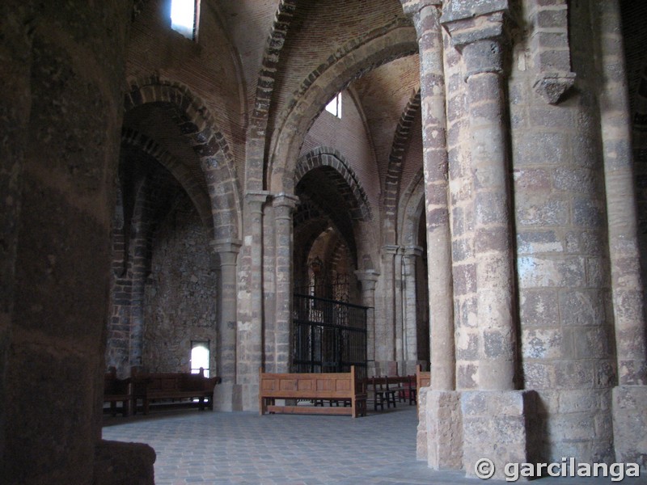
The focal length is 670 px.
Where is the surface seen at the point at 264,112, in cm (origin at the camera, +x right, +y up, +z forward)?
(-133, 294, 1521)

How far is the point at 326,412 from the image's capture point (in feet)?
42.2

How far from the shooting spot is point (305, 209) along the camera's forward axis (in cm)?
2483

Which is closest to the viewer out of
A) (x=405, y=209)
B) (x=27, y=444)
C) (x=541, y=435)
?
(x=27, y=444)

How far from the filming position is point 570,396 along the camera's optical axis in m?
5.93

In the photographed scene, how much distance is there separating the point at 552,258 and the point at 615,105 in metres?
1.74

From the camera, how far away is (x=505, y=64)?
651cm

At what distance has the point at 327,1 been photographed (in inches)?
573

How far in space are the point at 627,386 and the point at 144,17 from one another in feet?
35.9

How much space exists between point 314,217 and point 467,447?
63.7 ft

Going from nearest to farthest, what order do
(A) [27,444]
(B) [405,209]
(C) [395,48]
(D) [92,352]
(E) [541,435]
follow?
(A) [27,444]
(D) [92,352]
(E) [541,435]
(C) [395,48]
(B) [405,209]

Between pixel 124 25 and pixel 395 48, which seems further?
pixel 395 48

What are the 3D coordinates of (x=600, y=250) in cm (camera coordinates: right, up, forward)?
(259, -7, 628)

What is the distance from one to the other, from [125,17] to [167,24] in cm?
1233

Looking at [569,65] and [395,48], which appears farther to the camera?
[395,48]

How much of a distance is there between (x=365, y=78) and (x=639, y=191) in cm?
950

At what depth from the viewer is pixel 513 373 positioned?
5.88 meters

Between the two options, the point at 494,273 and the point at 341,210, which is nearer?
the point at 494,273

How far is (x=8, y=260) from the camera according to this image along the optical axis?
140 centimetres

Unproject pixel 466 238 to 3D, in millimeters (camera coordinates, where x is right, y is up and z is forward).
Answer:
(1345, 34, 6328)

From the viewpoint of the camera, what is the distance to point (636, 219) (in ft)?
21.2

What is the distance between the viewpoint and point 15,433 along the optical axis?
148cm

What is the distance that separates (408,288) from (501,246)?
14.3 m
